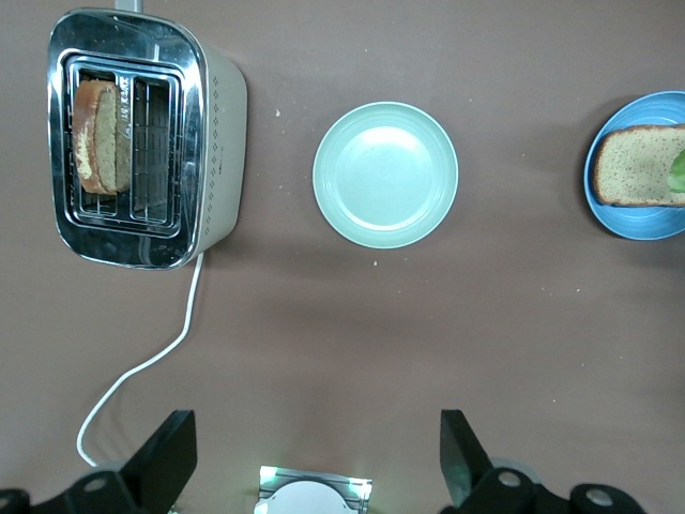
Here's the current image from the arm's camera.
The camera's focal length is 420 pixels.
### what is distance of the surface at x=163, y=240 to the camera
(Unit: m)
0.433 metres

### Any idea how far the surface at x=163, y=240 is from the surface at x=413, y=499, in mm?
627 millimetres

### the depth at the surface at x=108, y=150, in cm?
38.9 centimetres

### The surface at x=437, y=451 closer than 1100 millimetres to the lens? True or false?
true

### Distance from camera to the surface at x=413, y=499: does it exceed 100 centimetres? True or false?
false

